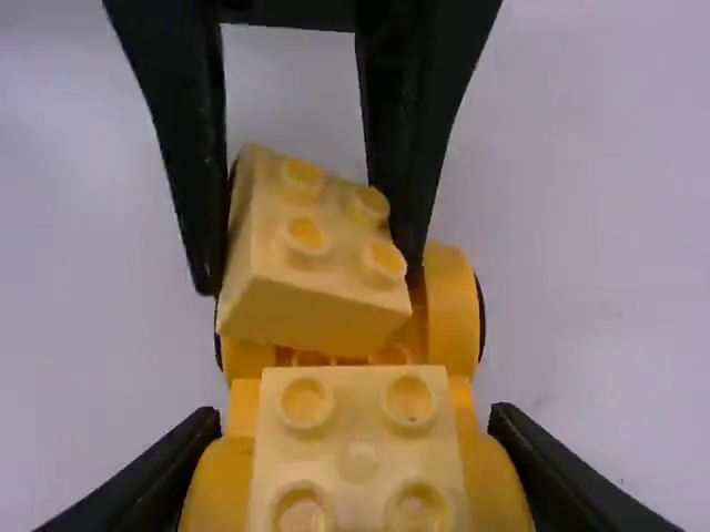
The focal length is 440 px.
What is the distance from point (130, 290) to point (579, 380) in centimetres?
13.3

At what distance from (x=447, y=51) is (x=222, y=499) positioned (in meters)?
0.08

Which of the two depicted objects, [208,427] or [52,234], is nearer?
[208,427]

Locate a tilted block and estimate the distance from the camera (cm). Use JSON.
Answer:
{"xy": [308, 249], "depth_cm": 7.8}

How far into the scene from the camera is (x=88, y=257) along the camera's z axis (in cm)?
14.0

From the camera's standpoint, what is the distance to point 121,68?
210 millimetres

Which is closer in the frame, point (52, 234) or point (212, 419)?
point (212, 419)

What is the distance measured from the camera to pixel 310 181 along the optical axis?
0.285 feet

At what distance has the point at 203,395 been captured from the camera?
113mm

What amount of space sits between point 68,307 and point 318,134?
0.366 ft

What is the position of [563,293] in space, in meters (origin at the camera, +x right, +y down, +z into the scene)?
(0.065, 0.007, 0.136)

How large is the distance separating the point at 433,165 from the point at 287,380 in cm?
4.9

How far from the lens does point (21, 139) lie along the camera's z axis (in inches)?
6.90

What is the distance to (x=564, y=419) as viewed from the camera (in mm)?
112

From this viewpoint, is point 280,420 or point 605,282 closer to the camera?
point 280,420

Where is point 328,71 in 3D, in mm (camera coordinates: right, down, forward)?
(-14, -98, 214)

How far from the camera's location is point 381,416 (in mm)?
69

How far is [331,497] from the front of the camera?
2.43 inches
